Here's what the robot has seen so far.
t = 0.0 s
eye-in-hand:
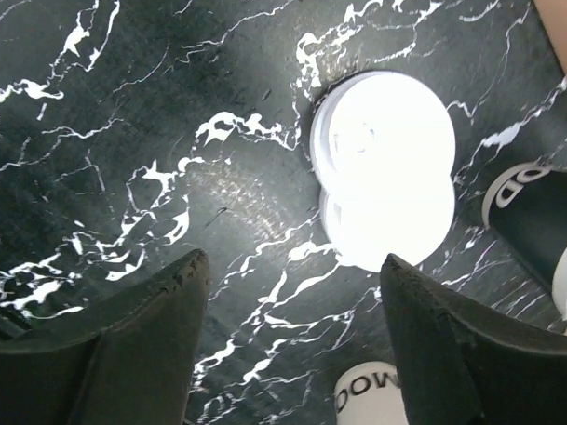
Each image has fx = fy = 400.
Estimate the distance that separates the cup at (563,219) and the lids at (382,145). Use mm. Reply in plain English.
The actual distance between the cup at (563,219) and the lids at (382,145) is close to 106 mm.

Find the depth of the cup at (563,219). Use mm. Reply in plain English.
Seen from the camera, the cup at (563,219) lies at a depth of 211 mm.

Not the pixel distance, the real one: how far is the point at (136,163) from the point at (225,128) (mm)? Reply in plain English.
From the point at (136,163) to the point at (225,128) it is 61 mm.

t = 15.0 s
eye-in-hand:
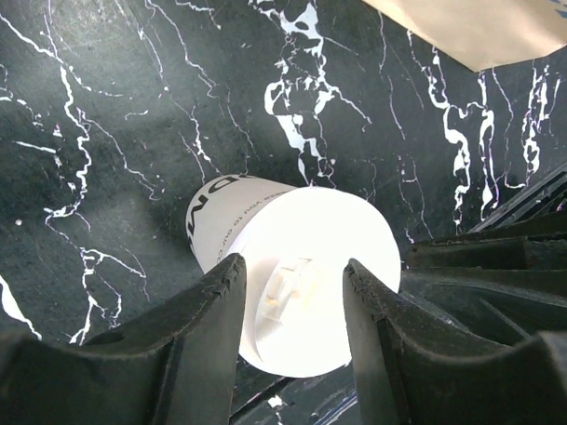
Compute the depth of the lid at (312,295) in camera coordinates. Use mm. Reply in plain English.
The lid at (312,295) sits 167 mm from the camera.

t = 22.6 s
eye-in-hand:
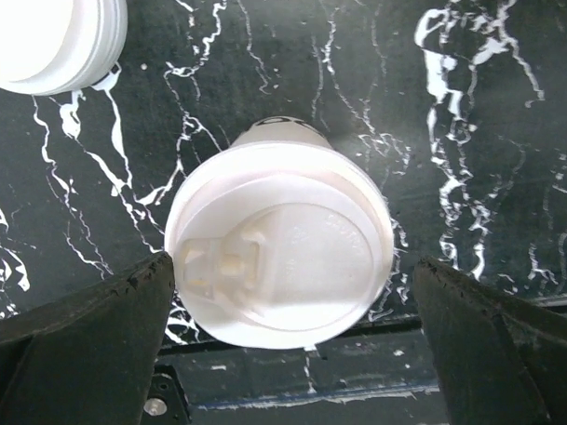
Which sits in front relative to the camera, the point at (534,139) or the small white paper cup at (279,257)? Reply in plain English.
Of the point at (534,139) and the small white paper cup at (279,257), the shallower in depth is the small white paper cup at (279,257).

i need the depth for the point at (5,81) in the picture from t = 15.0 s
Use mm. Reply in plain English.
The point at (5,81) in the picture from t = 15.0 s sits 197 mm from the camera.

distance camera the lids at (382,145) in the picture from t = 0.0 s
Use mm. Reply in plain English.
The depth at the lids at (382,145) in the picture from t = 0.0 s is 233 mm.

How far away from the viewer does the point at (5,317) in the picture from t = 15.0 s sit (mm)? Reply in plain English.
The range from the camera to the point at (5,317) in the picture from t = 15.0 s is 224 mm.

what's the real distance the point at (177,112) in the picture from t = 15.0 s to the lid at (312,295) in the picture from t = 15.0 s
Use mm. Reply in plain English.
A string stretched from the point at (177,112) in the picture from t = 15.0 s to the lid at (312,295) in the picture from t = 15.0 s would measure 138 mm.

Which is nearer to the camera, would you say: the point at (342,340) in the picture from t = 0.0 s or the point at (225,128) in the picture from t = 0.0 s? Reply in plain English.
In the comparison between the point at (342,340) in the picture from t = 0.0 s and the point at (225,128) in the picture from t = 0.0 s, the closer to the camera is the point at (225,128) in the picture from t = 0.0 s.

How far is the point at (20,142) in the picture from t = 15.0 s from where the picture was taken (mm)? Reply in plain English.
The depth at the point at (20,142) in the picture from t = 15.0 s is 206 mm.

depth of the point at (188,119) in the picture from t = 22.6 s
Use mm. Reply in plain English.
The depth at the point at (188,119) in the picture from t = 22.6 s is 245 mm.

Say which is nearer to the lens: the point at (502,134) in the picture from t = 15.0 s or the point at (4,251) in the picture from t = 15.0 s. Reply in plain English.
Of the point at (502,134) in the picture from t = 15.0 s and the point at (4,251) in the picture from t = 15.0 s, the lower depth value goes to the point at (4,251) in the picture from t = 15.0 s.

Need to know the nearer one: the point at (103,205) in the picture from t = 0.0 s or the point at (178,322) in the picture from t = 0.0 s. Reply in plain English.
Depth-wise, of the point at (103,205) in the picture from t = 0.0 s and the point at (178,322) in the picture from t = 0.0 s, the nearer is the point at (178,322) in the picture from t = 0.0 s.

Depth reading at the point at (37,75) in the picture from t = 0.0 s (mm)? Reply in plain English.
Measured from the camera, the point at (37,75) in the picture from t = 0.0 s is 235 mm away.

